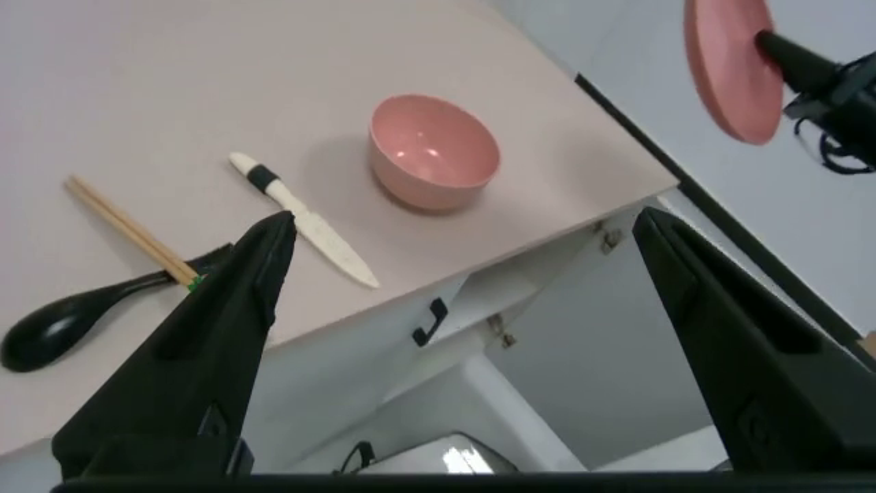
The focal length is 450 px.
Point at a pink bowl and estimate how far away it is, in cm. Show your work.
Pixel: (433, 144)
Opposite edges: (371, 124), (486, 181)
Apparent span = sqrt((486 - 371)^2 + (181 - 124)^2) = 128 px
Physical span ≈ 13.5 cm
Depth = focal length * physical span / apparent span = 450 * 13.5 / 128 = 47.5 cm
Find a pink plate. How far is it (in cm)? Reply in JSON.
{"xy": [737, 77], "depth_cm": 41.2}
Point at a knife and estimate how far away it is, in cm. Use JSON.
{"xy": [311, 225], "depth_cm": 40.1}
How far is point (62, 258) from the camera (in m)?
0.321
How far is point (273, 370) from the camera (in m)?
0.407
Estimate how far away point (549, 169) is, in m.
0.597
